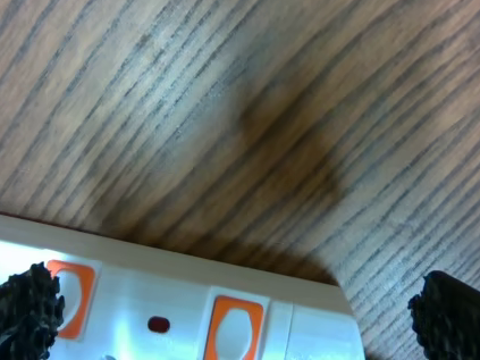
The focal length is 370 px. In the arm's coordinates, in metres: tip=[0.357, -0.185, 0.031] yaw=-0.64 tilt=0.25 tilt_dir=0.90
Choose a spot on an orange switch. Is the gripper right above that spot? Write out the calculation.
Orange switch: pixel (236, 324)
Where the gripper would land: (243, 234)
Offset right in the picture ≈ -0.002 m
Offset up in the picture ≈ -0.019 m
Picture right, in the arm's axes = (cos(yaw), sin(yaw)) = (cos(-0.64), sin(-0.64)) = (0.802, -0.597)
Picture up, in the arm's axes = (-sin(yaw), cos(yaw)) = (0.597, 0.802)
Move = offset right × picture right + offset up × picture up = -0.002 × (0.802, -0.597) + (-0.019) × (0.597, 0.802) = (-0.013, -0.014) m
New position = tip + move = (0.357, -0.185) + (-0.013, -0.014) = (0.344, -0.199) m
Distance to move = √((-0.013)² + (-0.014)²) = 0.019 m
Lined up (within 0.02 m)? 0.019 < 0.02, so yes
